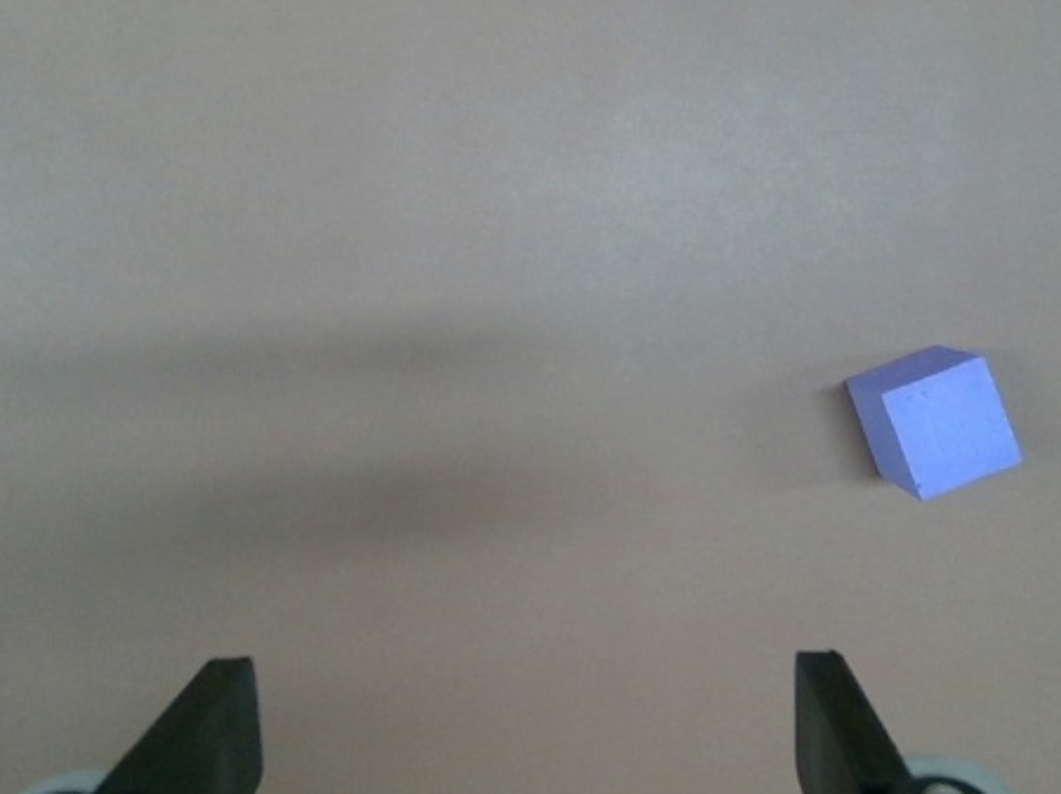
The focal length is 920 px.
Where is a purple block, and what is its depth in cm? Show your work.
Position in the image: (932, 413)
Edge pixels: (871, 445), (999, 396)
Apparent size = √((999 - 871)² + (445 - 396)²) = 137 px
True size ≈ 7.1 cm
Distance from the camera = focal length · true size / apparent size = 920 · 7.1 / 137 = 47.7 cm
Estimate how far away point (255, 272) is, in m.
0.51
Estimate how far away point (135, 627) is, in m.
0.52
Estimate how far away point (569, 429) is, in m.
0.52
